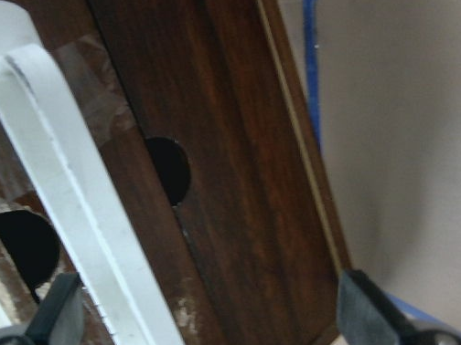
how much to nudge the hand left or right for the handle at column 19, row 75
Roughly is fine.
Answer:
left: 0.07 meters
would 0.026 meters of forward travel leave the gripper short of the handle
Reply YES or NO.
Answer:
NO
